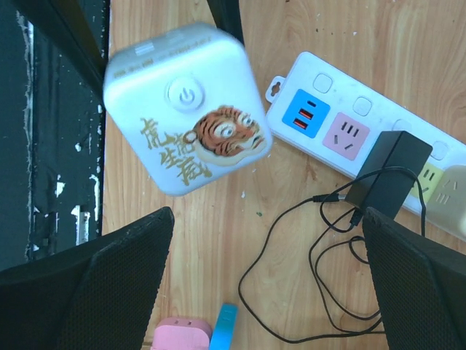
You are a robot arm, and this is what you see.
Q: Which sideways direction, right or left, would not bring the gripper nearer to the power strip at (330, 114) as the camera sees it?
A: left
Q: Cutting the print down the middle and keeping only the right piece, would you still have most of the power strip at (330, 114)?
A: yes
